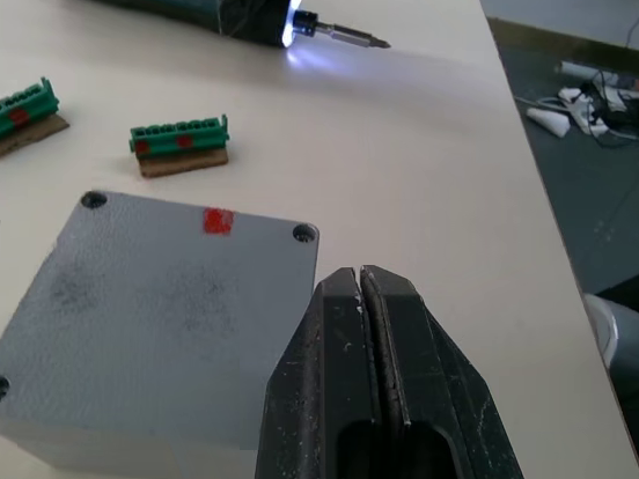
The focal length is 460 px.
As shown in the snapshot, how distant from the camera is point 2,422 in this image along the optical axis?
0.097 metres

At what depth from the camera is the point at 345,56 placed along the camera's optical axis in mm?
297

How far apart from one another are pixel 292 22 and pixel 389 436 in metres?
0.272

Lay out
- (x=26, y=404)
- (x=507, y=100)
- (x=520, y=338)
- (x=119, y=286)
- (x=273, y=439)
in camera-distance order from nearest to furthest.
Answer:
(x=273, y=439), (x=26, y=404), (x=119, y=286), (x=520, y=338), (x=507, y=100)

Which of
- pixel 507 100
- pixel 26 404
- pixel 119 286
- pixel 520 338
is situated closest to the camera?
pixel 26 404

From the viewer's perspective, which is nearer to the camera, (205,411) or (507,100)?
(205,411)

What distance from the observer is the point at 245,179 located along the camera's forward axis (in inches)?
8.66

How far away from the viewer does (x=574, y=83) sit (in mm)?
1449

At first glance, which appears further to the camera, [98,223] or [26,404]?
[98,223]

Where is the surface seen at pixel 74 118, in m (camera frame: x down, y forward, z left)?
(-0.061, 0.229, 0.124)

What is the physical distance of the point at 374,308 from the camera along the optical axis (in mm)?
75

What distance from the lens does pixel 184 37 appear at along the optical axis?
0.286 meters

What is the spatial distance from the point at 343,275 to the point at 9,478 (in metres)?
0.118

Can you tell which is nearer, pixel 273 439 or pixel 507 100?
pixel 273 439

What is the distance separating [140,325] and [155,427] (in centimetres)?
2.5

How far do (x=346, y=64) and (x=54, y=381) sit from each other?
251mm

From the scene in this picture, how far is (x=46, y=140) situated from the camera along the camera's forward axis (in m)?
0.218

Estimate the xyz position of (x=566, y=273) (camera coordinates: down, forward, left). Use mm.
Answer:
(16, 211, -114)

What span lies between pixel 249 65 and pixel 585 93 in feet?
4.690

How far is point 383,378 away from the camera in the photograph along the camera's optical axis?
64mm

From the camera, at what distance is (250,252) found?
0.130 meters

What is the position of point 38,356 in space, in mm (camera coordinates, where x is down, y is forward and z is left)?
(27, 103, 64)

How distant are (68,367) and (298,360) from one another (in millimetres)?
63
